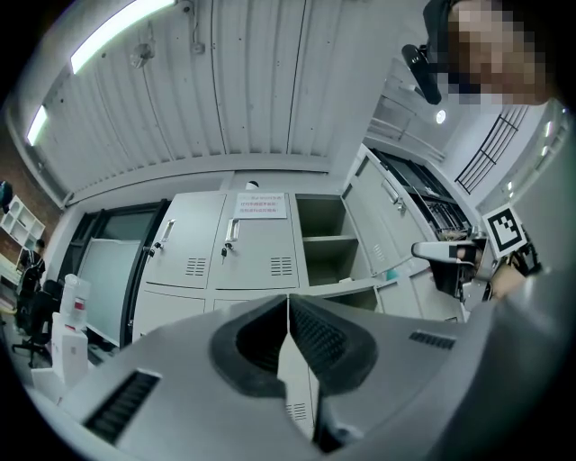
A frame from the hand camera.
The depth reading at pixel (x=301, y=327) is 3.5 inches.
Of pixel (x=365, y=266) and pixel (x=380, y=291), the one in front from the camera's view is pixel (x=380, y=291).
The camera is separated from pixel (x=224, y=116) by 41.6 inches.
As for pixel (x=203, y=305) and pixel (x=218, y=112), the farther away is pixel (x=218, y=112).
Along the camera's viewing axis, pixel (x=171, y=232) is 17.9 inches out.
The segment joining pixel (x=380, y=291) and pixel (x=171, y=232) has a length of 32.9 inches.
